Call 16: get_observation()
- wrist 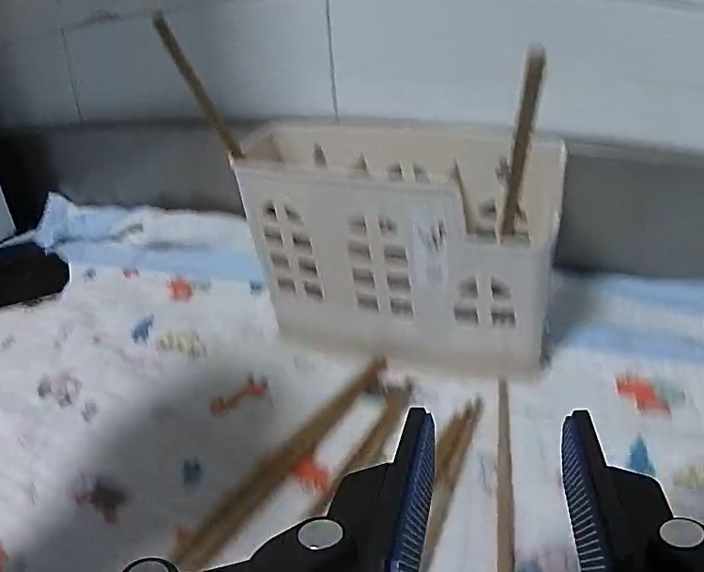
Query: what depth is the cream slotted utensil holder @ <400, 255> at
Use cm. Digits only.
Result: 32.7
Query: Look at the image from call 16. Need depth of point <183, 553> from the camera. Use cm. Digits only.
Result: 29.1
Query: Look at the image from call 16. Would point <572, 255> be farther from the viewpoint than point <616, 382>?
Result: Yep
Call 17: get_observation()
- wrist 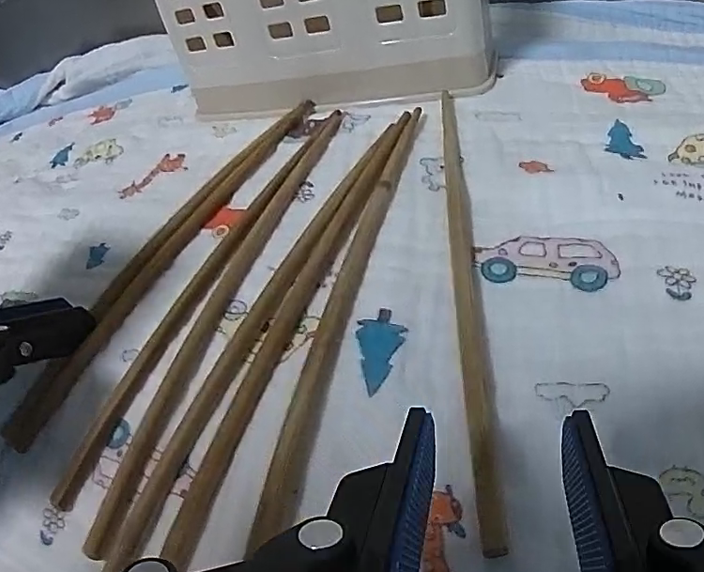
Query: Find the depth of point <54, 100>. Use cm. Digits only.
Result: 49.4
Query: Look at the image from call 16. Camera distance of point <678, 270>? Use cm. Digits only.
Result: 39.4
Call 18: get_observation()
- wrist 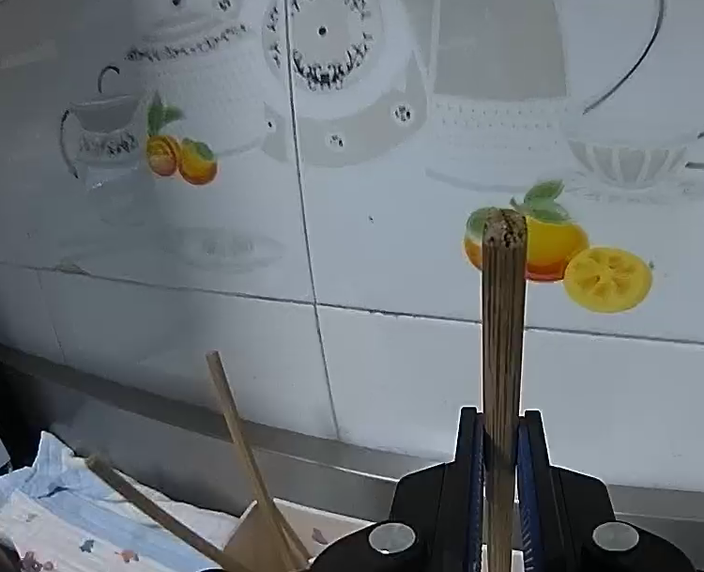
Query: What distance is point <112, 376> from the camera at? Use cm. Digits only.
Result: 52.0
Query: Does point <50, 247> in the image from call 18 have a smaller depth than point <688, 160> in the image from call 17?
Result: Nope
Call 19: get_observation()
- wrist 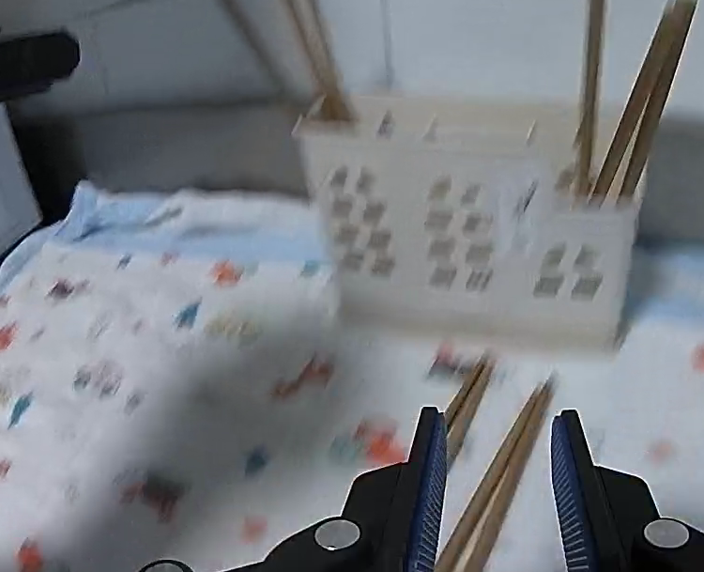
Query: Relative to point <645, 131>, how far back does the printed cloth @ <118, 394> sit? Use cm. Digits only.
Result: 15.6
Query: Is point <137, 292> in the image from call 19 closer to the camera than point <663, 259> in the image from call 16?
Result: Nope
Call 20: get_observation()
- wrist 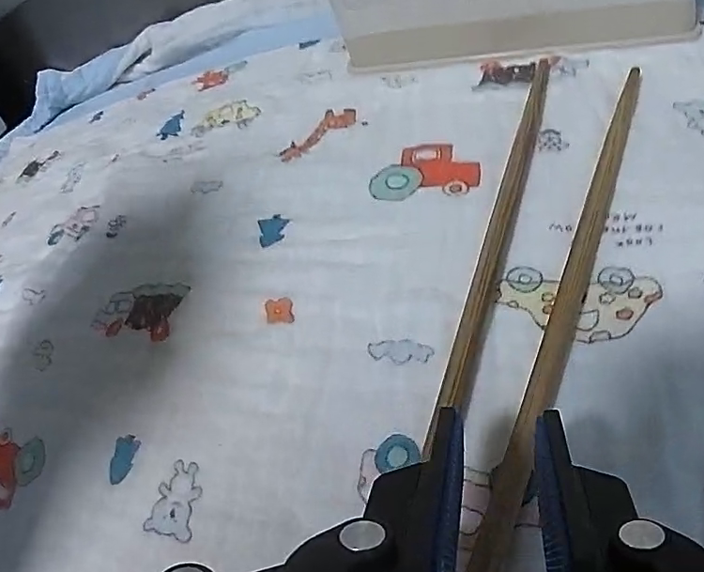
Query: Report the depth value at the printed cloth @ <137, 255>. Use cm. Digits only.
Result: 26.4
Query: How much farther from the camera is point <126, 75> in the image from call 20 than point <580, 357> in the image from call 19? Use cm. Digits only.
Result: 12.5
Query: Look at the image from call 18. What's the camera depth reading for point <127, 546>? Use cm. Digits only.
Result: 47.1
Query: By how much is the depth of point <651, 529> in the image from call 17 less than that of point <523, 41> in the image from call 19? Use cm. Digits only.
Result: 30.7
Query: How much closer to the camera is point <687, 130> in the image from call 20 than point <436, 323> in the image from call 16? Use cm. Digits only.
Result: 16.1
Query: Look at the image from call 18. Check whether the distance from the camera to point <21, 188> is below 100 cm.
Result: Yep
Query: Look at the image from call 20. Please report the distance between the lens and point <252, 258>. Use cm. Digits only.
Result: 22.9
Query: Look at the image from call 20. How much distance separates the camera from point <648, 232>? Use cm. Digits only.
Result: 16.5
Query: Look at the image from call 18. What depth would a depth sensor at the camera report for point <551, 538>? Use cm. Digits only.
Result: 7.9
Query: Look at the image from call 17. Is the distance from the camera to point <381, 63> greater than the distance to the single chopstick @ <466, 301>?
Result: Yep
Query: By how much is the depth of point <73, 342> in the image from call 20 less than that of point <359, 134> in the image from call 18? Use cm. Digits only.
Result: 6.6
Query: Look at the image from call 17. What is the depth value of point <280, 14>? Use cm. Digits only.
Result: 28.8
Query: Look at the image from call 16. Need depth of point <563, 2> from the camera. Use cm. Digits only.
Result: 34.4
